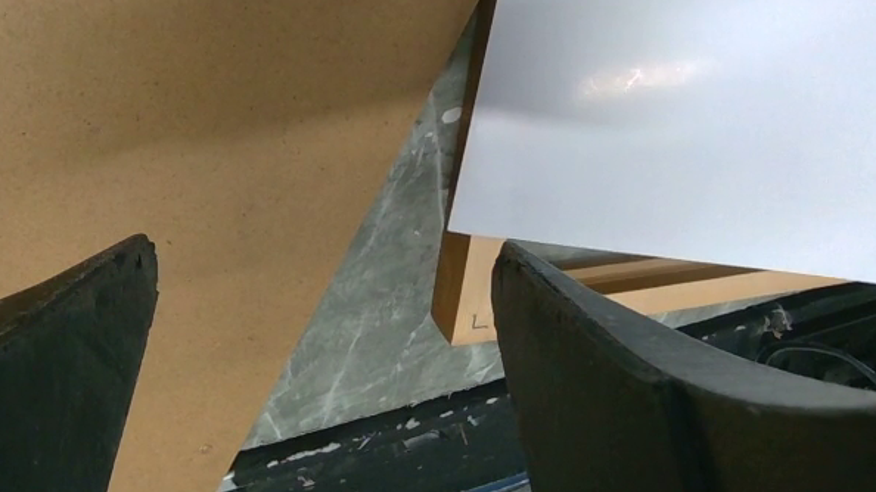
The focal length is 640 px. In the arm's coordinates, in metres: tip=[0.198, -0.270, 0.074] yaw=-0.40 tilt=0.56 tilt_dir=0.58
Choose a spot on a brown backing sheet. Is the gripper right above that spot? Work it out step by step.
Brown backing sheet: at (92, 27)
Going straight down, the gripper lands at: (270, 159)
Offset right in the picture ≈ -0.047 m
Offset up in the picture ≈ 0.043 m
Picture right, in the arm's axes = (cos(yaw), sin(yaw)) = (cos(-0.40), sin(-0.40)) = (0.921, -0.389)
Picture up, in the arm's axes = (-sin(yaw), cos(yaw)) = (0.389, 0.921)
Move = offset right * picture right + offset up * picture up = -0.047 * (0.921, -0.389) + 0.043 * (0.389, 0.921) = (-0.027, 0.058) m
New position = tip + move = (0.198, -0.270) + (-0.027, 0.058) = (0.171, -0.212) m
Distance to move = sqrt((-0.027)^2 + 0.058^2) = 0.064 m
Lined up (within 0.02 m)? 0.064 >= 0.02, so no
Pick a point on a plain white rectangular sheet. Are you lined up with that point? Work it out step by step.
Plain white rectangular sheet: at (726, 111)
Going straight down, the gripper lands at: (270, 159)
Offset right in the picture ≈ 0.131 m
Offset up in the picture ≈ 0.016 m
Picture right, in the arm's axes = (cos(yaw), sin(yaw)) = (cos(-0.40), sin(-0.40)) = (0.921, -0.389)
Picture up, in the arm's axes = (-sin(yaw), cos(yaw)) = (0.389, 0.921)
Move = offset right * picture right + offset up * picture up = 0.131 * (0.921, -0.389) + 0.016 * (0.389, 0.921) = (0.127, -0.036) m
New position = tip + move = (0.198, -0.270) + (0.127, -0.036) = (0.325, -0.306) m
Distance to move = sqrt(0.127^2 + (-0.036)^2) = 0.132 m
Lined up (within 0.02 m)? 0.132 >= 0.02, so no
